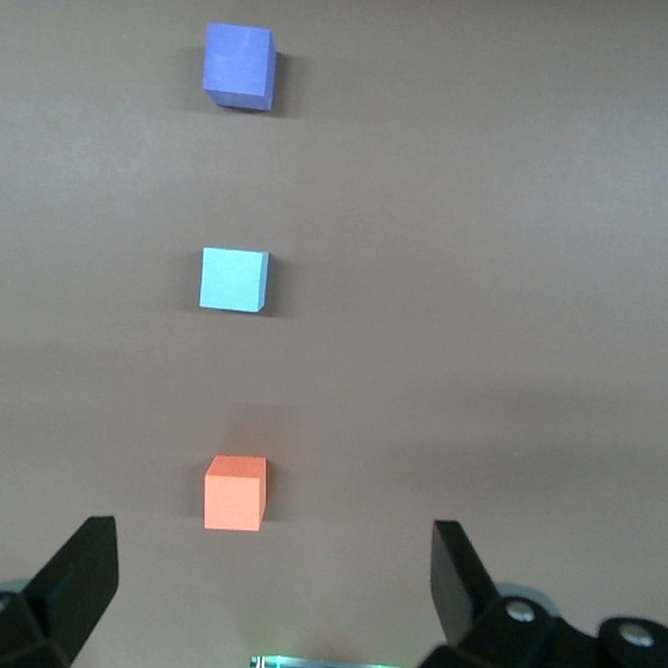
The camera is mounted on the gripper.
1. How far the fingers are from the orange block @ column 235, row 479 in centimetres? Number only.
43.9
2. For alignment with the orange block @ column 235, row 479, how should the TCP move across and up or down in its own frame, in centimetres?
left by 7.2, down by 14.4
